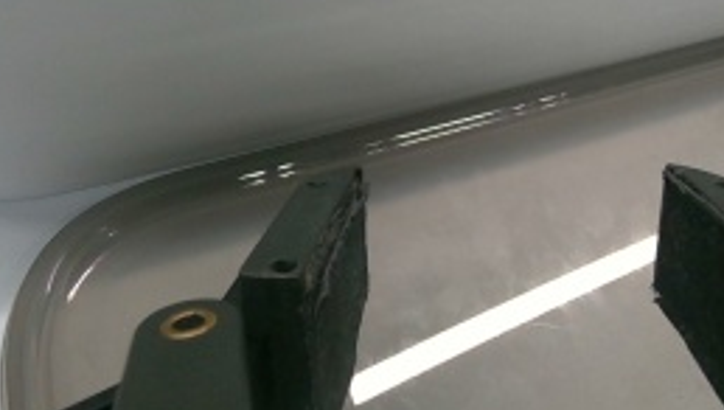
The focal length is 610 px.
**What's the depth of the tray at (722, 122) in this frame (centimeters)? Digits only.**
17.9

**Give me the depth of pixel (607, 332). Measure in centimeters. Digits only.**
14.0

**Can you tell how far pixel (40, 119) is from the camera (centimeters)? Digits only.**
12.7

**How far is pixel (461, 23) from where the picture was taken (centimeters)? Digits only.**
14.2

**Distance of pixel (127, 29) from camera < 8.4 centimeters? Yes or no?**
No.

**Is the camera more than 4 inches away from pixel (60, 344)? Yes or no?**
Yes.

